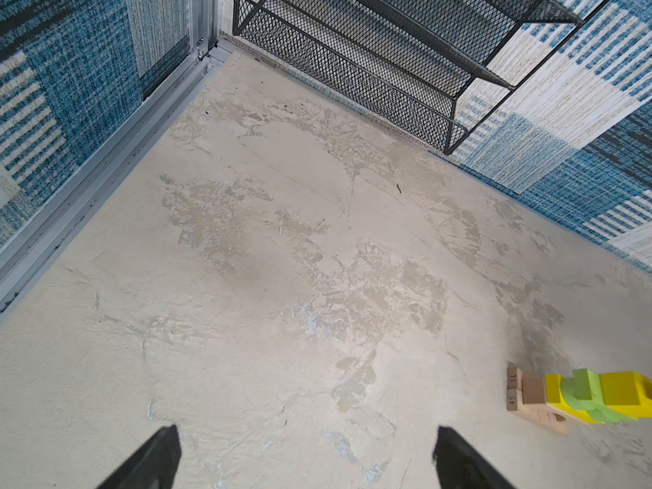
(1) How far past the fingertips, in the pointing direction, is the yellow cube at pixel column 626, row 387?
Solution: 0.134 m
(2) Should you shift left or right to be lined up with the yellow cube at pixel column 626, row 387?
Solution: right
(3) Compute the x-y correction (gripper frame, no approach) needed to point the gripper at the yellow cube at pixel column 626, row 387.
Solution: right: 0.311 m; down: 0.154 m
